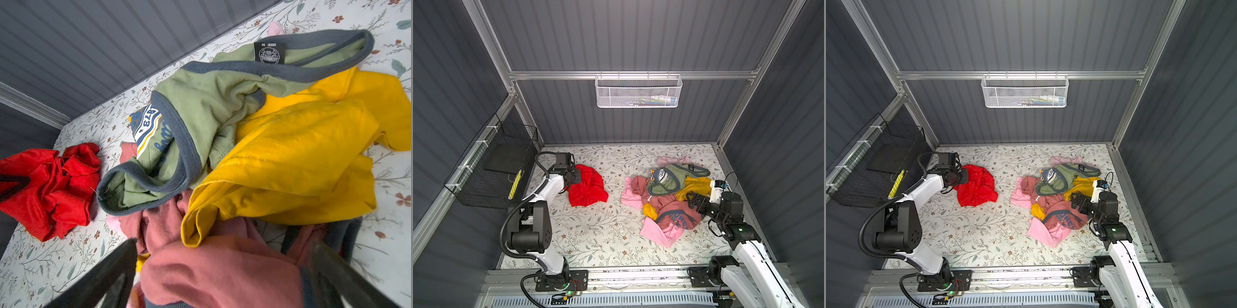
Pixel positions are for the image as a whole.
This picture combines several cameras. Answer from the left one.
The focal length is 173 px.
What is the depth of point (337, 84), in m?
0.215
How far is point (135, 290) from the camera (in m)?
0.199
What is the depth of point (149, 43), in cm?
51.5
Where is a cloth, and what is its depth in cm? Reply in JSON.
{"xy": [52, 186], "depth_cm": 39.6}
